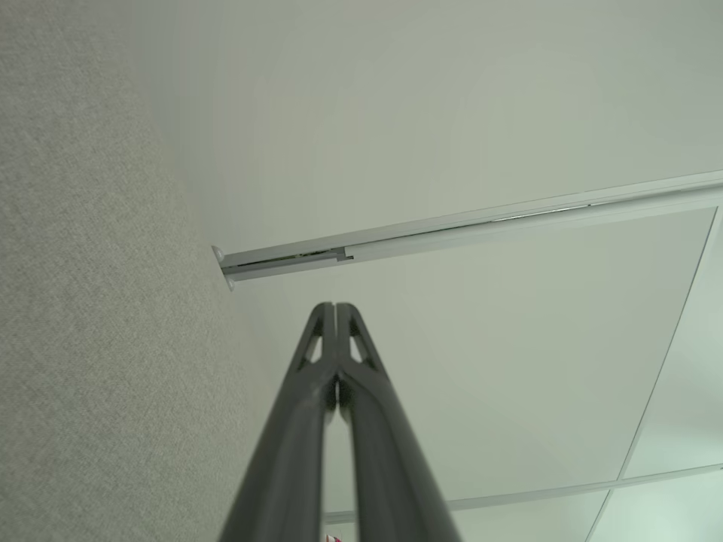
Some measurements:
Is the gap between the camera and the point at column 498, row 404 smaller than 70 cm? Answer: No
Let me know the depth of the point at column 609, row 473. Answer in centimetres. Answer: I'd estimate 118.2 cm.
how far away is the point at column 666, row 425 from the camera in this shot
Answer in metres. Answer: Maybe 1.035 m.
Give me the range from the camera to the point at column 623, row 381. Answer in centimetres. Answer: I'd say 97.8 cm.
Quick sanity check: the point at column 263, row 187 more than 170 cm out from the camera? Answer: No
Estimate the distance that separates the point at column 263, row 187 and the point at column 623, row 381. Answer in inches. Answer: Roughly 40.3 in.
